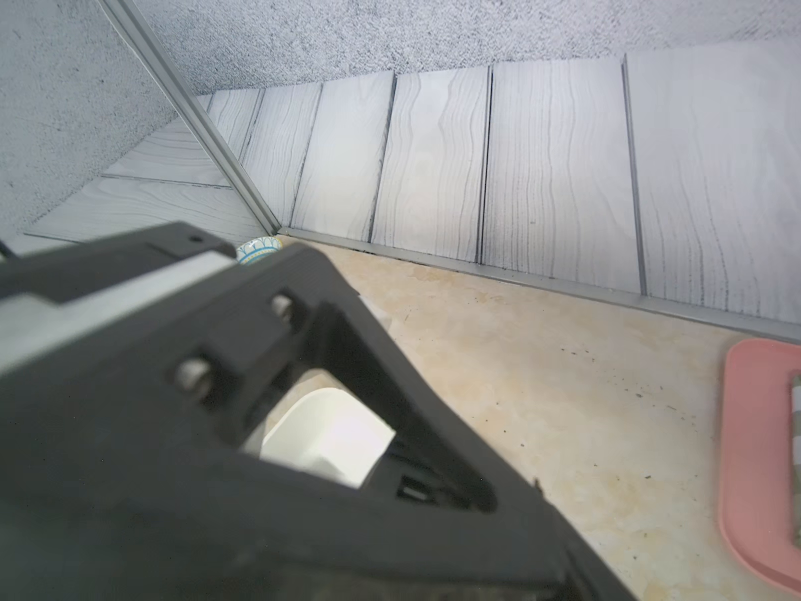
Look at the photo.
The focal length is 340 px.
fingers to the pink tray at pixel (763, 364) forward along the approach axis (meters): 0.238
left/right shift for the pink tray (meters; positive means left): -0.354
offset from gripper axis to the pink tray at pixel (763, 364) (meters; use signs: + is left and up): (-0.354, -0.109)
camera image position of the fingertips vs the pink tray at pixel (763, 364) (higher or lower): lower
